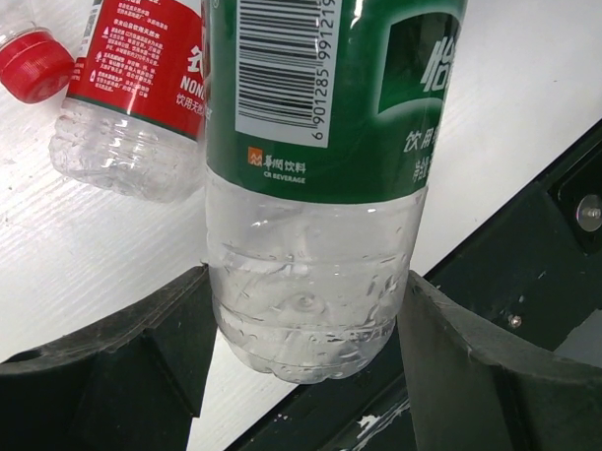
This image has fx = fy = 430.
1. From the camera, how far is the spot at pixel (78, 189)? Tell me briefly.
246 mm, roughly.
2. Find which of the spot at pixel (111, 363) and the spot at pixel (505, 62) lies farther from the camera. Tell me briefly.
The spot at pixel (505, 62), it's more distant.
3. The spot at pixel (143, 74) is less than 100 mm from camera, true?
No.
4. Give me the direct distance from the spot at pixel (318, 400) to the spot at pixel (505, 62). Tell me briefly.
~278 mm
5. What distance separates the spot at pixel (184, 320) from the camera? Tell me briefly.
Maybe 112 mm.
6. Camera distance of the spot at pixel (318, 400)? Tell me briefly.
I'd estimate 301 mm.
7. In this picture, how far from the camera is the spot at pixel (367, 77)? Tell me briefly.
Close to 88 mm.
